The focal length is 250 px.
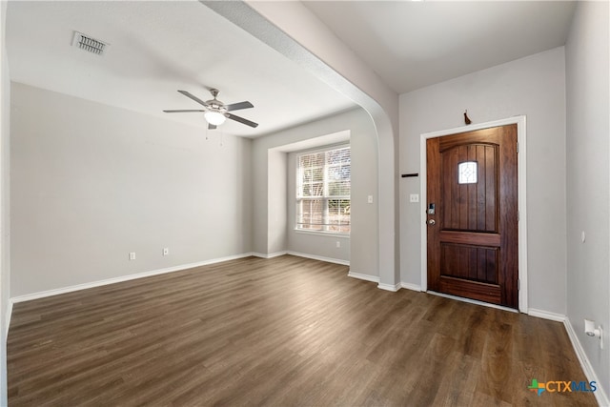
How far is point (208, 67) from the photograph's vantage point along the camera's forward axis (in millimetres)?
2875

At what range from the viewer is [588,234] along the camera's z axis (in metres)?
1.83

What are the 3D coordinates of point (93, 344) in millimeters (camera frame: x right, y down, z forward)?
(-1888, 1261, 2266)

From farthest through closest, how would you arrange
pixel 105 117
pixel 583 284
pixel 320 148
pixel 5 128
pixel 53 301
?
pixel 320 148, pixel 105 117, pixel 53 301, pixel 5 128, pixel 583 284

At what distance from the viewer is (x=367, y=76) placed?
9.72 ft

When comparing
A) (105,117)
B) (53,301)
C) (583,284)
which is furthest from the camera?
(105,117)

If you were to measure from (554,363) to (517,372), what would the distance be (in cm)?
37

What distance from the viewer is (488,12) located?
2162 millimetres

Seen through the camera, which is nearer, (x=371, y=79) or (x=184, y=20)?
(x=184, y=20)

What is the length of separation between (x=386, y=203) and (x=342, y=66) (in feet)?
6.27

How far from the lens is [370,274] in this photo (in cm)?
405

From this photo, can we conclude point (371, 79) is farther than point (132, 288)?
No

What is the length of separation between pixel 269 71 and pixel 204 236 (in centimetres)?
351

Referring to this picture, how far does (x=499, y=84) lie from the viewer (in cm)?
291

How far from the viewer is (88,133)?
3.78 metres

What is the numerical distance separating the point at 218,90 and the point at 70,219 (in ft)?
9.26

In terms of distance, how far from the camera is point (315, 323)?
2.62 metres

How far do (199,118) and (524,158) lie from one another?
475 cm

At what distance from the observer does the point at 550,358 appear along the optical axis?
2012 millimetres

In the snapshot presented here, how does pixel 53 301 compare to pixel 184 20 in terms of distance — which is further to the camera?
pixel 53 301

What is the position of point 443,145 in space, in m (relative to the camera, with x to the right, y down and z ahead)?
(1.80, -0.75, 3.29)

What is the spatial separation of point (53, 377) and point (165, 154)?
3.54 metres

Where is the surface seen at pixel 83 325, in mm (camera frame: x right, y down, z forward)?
(-2287, 1259, 2615)
